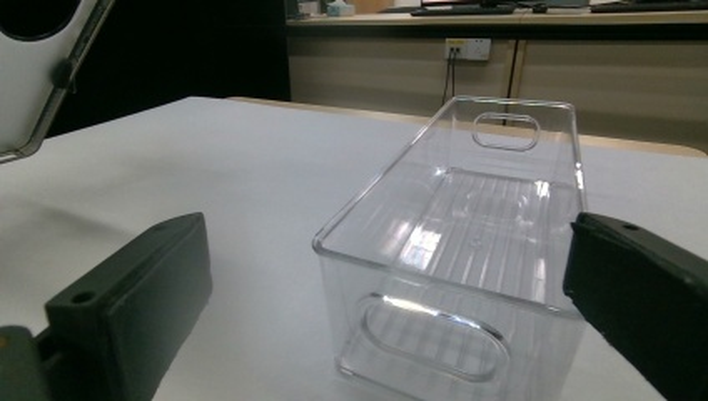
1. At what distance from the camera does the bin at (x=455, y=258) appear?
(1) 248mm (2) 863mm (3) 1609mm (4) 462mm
(1)
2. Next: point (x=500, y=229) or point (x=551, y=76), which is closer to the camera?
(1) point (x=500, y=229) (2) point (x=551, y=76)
(1)
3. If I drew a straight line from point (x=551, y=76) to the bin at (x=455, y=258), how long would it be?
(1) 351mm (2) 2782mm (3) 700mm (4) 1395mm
(4)
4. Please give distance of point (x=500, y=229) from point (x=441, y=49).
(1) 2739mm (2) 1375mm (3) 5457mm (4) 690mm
(2)
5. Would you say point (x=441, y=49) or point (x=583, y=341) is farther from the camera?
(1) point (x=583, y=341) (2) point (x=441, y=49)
(2)
